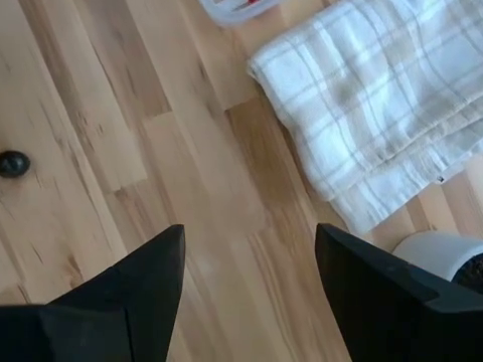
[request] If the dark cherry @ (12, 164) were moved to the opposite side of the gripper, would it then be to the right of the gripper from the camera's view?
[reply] Yes.
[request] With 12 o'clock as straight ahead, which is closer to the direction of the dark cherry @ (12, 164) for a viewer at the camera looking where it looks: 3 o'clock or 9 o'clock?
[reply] 9 o'clock.
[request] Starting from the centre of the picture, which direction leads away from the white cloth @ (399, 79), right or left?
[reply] Left.
